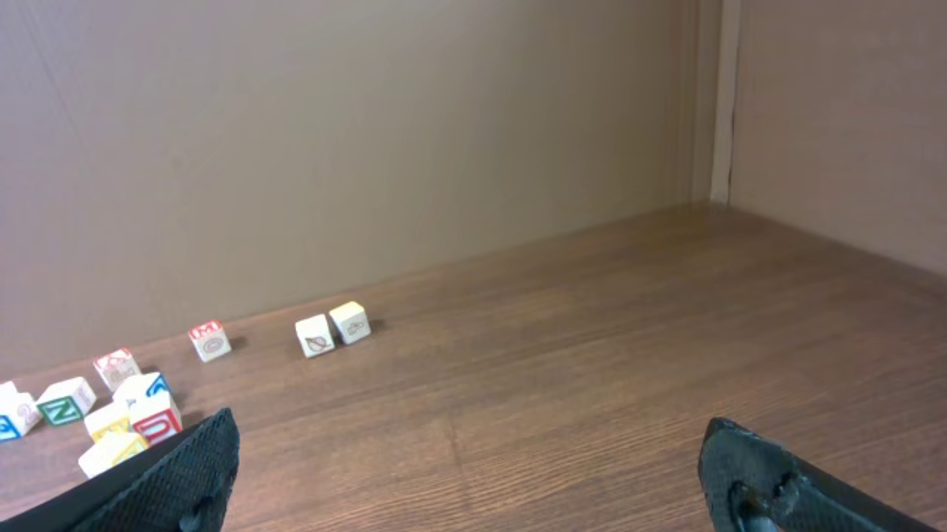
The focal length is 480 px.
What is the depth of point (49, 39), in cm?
45.7
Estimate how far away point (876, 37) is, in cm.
47.0
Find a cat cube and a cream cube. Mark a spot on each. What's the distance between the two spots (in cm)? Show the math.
Cat cube: pixel (67, 399), depth ≈ 45.1 cm
Cream cube: pixel (349, 318), depth ≈ 49.9 cm
Offset in the image plane ≈ 26.8 cm
Depth offset = 49.9 - 45.1 = 4.8 cm
Straight-line distance = √(offset in the image plane² + depth offset²) = √(26.8² + 4.8²) = 27.2 cm
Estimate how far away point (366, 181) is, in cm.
58.8
